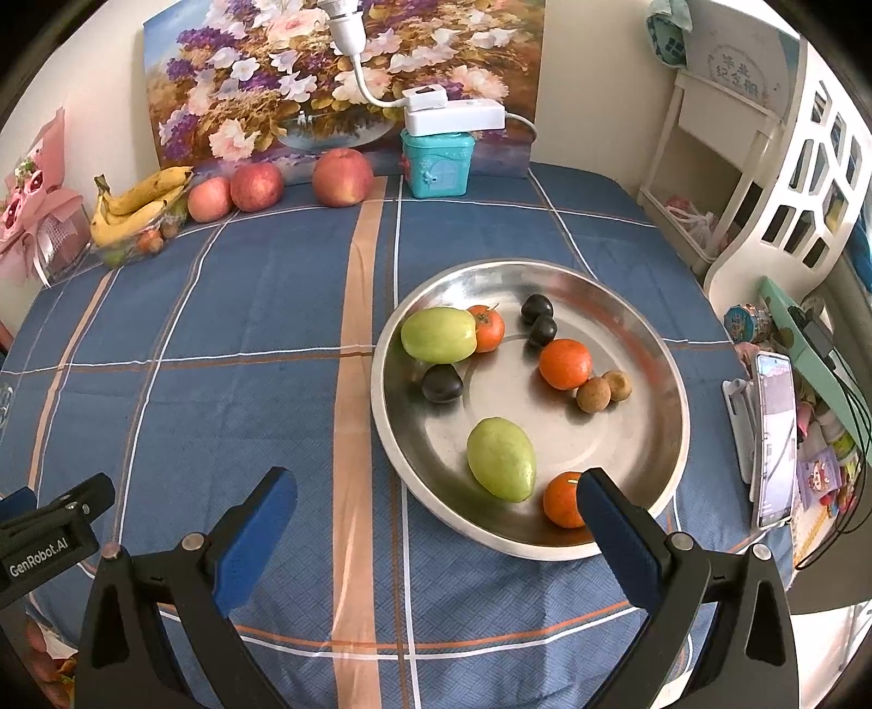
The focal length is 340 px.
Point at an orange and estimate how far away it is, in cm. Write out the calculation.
Location: (564, 360)
Endpoints: (551, 342), (580, 385)
Size in the image = sqrt((580 - 551)^2 + (385 - 342)^2) = 52 px
Actual size ≈ 3.6 cm
Distance from the camera = focal length * actual size / size in the image = 340 * 3.6 / 52 = 23.5 cm
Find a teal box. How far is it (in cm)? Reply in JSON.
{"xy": [437, 161], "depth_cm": 33.0}
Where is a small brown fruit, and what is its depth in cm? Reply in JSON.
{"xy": [594, 395], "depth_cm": 21.4}
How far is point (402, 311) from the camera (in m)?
0.23
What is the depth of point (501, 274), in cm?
26.7
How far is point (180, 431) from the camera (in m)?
0.21
